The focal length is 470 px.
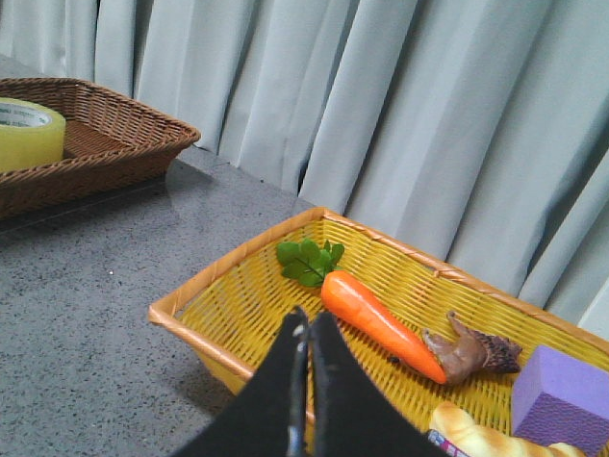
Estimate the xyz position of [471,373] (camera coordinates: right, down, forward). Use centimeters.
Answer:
(15.8, 13.7, 44.9)

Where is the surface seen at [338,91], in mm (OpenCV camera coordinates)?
(47, -189, 649)

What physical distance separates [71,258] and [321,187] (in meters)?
0.379

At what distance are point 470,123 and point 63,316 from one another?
0.510m

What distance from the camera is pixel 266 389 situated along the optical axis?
0.262 feet

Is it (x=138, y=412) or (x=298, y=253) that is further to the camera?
(x=298, y=253)

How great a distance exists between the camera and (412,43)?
24.45 inches

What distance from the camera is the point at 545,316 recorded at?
1.511 ft

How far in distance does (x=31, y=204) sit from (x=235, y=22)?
0.401 meters

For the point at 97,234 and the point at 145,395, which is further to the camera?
the point at 97,234

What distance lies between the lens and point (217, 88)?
0.743m

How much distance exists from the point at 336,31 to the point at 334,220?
274 millimetres

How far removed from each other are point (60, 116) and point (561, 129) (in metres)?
0.603

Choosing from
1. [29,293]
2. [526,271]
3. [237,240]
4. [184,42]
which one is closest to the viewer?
[29,293]

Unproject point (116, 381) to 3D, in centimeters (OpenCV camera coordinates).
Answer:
(-13.2, 10.7, 33.8)

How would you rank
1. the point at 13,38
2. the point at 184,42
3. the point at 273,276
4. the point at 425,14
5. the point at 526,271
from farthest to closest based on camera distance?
the point at 13,38
the point at 184,42
the point at 526,271
the point at 425,14
the point at 273,276

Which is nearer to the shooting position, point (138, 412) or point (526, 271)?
point (138, 412)

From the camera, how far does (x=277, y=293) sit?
1.506 feet

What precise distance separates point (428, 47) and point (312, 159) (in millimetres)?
220

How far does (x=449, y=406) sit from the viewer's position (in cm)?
36.8

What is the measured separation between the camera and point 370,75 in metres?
0.634

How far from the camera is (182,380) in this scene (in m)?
0.356

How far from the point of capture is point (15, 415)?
295 millimetres
